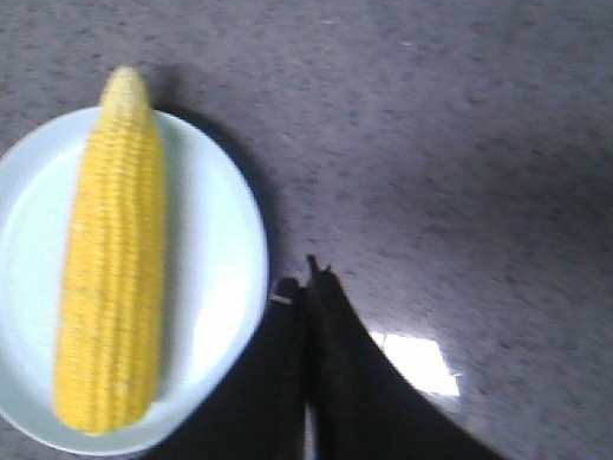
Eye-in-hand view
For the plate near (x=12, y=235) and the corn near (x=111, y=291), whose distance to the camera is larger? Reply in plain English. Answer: Measured from the camera, the farther of the plate near (x=12, y=235) and the corn near (x=111, y=291) is the plate.
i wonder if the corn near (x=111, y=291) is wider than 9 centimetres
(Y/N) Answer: N
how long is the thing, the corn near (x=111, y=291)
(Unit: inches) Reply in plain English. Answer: In the real world, the longest dimension of the corn near (x=111, y=291) is about 7.1 inches.
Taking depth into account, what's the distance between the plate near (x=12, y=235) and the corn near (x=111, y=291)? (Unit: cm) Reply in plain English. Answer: The actual distance between the plate near (x=12, y=235) and the corn near (x=111, y=291) is close to 10.5 centimetres.
